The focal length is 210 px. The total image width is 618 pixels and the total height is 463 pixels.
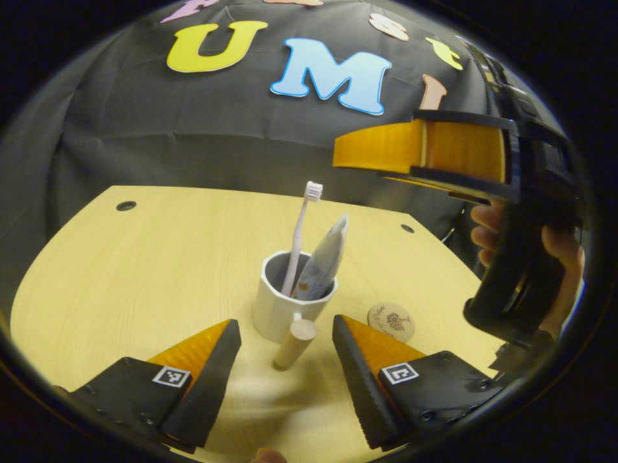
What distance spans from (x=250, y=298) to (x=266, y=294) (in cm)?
10.7

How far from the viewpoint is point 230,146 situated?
0.537 m

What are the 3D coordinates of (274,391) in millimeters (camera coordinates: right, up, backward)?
(-30, -200, -157)

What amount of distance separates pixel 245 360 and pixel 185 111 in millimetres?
678

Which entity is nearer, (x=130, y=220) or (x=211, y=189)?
(x=130, y=220)

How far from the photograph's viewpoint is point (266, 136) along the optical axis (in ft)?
1.791

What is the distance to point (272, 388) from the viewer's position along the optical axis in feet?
0.527

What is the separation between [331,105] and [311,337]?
0.663 metres

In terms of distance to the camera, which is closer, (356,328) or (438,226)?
(356,328)

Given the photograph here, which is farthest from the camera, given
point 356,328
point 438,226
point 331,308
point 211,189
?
point 438,226

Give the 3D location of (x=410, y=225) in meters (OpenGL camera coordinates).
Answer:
(0.400, 0.029, -0.742)

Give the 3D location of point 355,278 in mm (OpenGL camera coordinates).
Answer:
(90, -101, -382)

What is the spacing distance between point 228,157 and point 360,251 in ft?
1.585

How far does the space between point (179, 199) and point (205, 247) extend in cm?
25.1

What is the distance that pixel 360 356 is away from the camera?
0.089 m

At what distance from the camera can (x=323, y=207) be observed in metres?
0.658

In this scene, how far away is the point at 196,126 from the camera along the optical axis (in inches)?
18.24

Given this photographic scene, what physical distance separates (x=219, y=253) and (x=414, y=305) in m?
0.392

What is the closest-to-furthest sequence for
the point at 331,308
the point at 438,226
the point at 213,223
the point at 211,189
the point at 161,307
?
the point at 161,307, the point at 331,308, the point at 213,223, the point at 211,189, the point at 438,226

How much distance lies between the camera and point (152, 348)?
149 millimetres

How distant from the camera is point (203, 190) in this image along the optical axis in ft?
1.846

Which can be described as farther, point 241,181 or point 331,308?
point 241,181

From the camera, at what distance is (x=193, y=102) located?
41.0 centimetres
